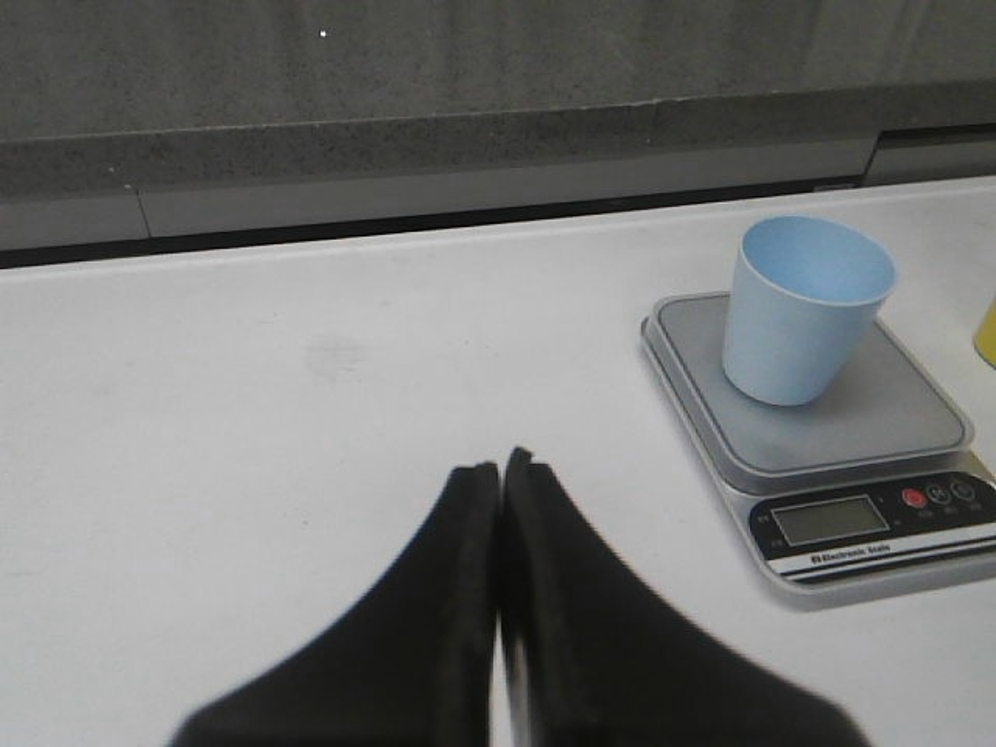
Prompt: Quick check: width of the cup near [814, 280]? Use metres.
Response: I'd estimate 0.070 metres.

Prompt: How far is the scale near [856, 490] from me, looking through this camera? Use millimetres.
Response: Somewhere near 401 millimetres.

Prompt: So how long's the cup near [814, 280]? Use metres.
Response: It measures roughly 0.102 metres.

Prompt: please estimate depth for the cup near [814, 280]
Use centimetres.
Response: Somewhere near 42.1 centimetres.

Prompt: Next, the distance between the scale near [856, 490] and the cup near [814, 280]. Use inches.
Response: Estimated: 4.5 inches.

